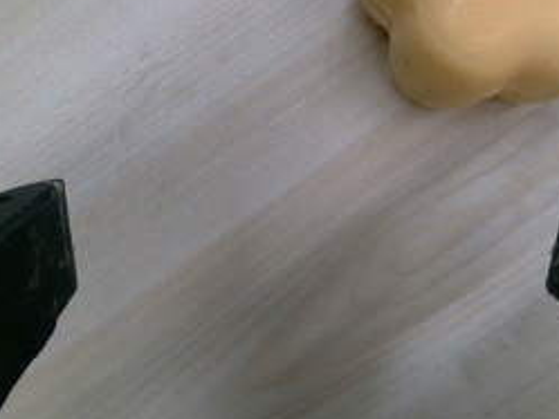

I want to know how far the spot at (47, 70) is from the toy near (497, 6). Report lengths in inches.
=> 4.6
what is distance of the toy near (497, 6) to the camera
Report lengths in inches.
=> 4.0
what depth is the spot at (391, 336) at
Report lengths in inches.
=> 5.3
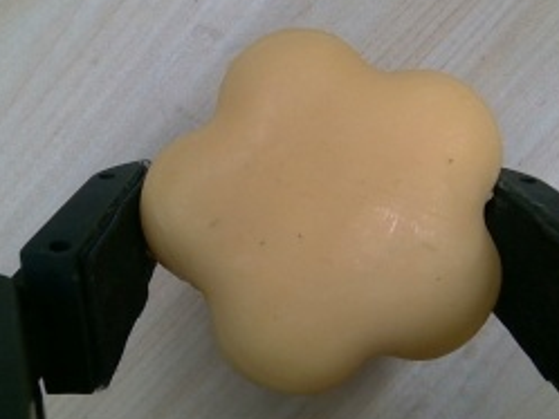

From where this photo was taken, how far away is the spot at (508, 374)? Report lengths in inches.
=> 5.2
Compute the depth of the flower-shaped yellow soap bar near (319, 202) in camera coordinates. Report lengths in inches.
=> 3.1
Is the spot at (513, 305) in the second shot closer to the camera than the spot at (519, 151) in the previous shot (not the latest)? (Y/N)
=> Y
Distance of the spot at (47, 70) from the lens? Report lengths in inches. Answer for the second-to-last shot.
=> 5.4
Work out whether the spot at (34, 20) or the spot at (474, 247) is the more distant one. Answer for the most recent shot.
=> spot at (34, 20)
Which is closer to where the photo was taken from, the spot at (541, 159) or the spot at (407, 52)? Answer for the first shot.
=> spot at (407, 52)
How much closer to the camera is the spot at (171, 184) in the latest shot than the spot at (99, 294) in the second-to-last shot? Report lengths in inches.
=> 2.1
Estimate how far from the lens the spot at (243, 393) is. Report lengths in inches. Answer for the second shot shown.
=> 5.2
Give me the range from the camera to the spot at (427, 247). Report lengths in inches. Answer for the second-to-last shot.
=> 5.3
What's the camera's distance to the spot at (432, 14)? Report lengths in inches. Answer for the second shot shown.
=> 5.4
